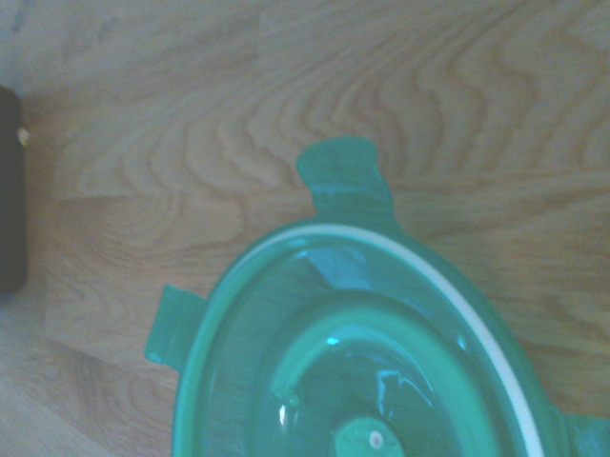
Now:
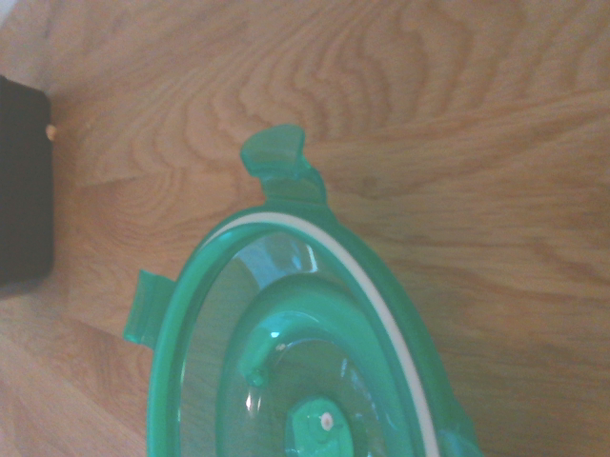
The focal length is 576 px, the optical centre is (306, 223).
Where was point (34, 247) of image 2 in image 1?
[10, 257]
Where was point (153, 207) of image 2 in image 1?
[147, 227]
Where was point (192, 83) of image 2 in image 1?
[192, 109]
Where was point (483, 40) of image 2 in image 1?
[500, 109]
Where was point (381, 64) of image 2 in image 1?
[397, 117]
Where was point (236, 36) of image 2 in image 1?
[243, 70]
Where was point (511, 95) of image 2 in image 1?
[526, 163]
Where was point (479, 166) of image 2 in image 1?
[495, 224]
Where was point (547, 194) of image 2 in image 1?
[560, 257]
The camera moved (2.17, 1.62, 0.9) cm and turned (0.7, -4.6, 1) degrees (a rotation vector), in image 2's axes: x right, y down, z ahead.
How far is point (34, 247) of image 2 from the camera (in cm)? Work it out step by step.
In image 1: (10, 257)
Lens distortion: small
Without the rotation = (10, 257) rotated by (-0.7, 4.6, -1) degrees = (67, 267)
Disparity in x = 67 - 34 = 33 px
Pixels from centre = 67 - 306 = -239 px
Depth = (focal length * move right - pixels from centre * move ahead) / disparity = (576 * 2.17 - (-239) * 0.9) / 33 = (1249.92 - (-215.1)) / 33 = 1465.02 / 33 = 44.4 cm
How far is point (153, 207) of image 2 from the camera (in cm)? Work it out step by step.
In image 1: (147, 227)
Lens distortion: small
Without the rotation = (147, 227) rotated by (-0.7, 4.6, -1) degrees = (196, 236)
Disparity in x = 196 - 153 = 43 px
Pixels from centre = 196 - 306 = -110 px
Depth = (focal length * move right - pixels from centre * move ahead) / disparity = (576 * 2.17 - (-110) * 0.9) / 43 = (1249.92 - (-99)) / 43 = 1348.92 / 43 = 31.4 cm
